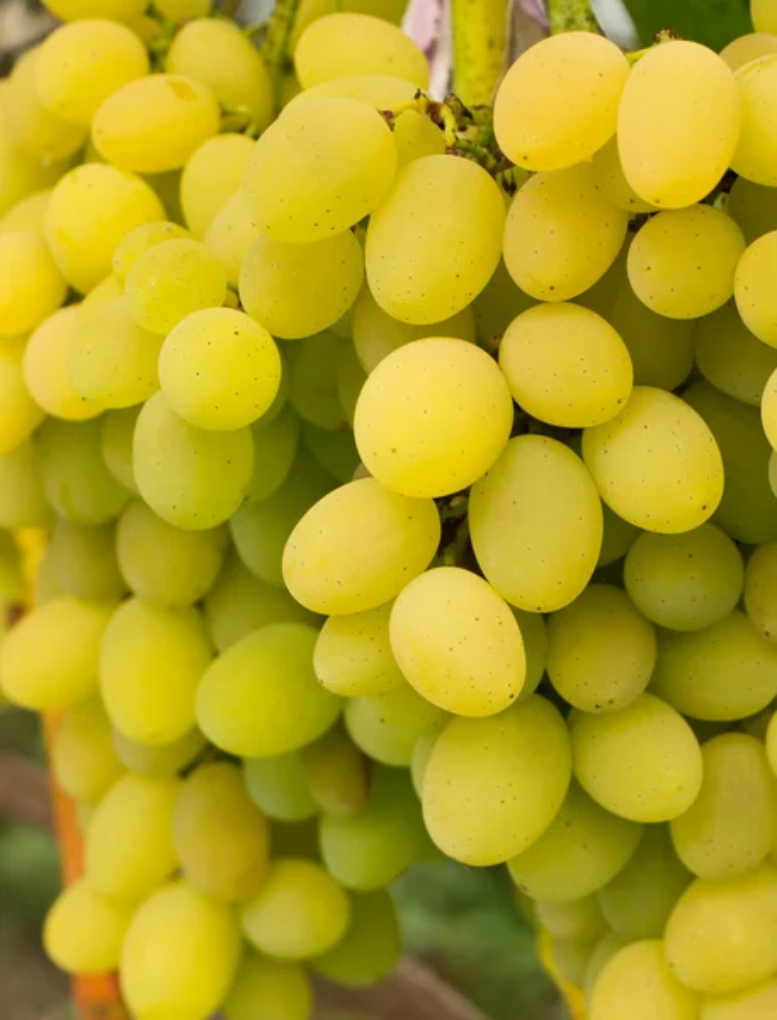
> Set the gripper width for the translucent grape at (497,782): how wide is it? Round it.
about 1 inch
> If you measured straight from the green grape at (536,524) to the translucent grape at (497,782) with a ruler, what would you get? Round it.
about 2 inches
> Please report the distance between the lens and the translucent grape at (497,782). Round it.
about 10 inches
> Could you estimate how far the green grape at (536,524) is from the camera? Round it.
about 10 inches
